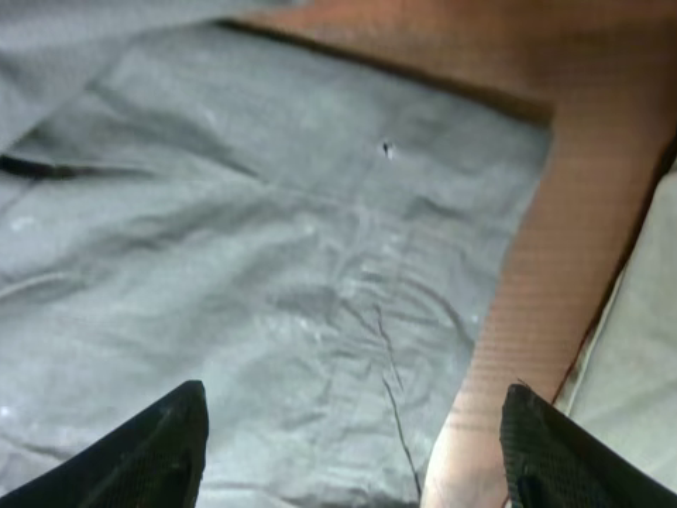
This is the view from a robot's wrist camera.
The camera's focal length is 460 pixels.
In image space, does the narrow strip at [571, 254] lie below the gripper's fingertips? no
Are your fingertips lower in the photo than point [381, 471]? no
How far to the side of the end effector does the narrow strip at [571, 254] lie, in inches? right by 3.4 inches
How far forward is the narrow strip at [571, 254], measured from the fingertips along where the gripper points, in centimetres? 9.4 centimetres
